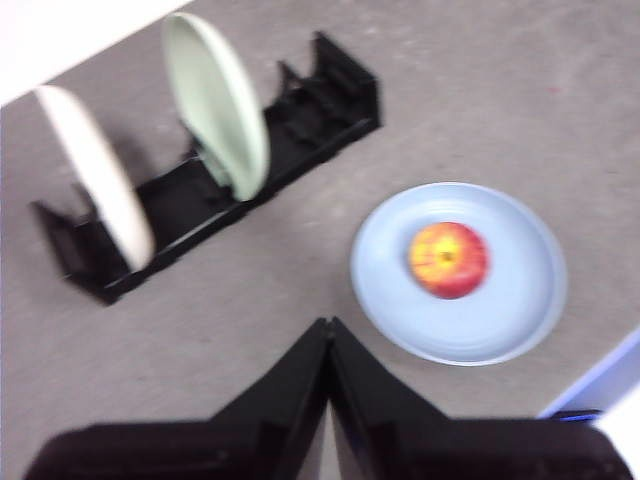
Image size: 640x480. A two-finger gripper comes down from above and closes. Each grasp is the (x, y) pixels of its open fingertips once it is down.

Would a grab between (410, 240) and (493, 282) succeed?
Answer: Yes

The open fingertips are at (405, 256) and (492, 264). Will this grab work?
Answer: Yes

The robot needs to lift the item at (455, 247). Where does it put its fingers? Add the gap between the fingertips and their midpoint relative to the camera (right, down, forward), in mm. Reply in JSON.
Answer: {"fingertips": [[401, 256], [495, 275]], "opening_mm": 90, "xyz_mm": [118, 24, 446]}

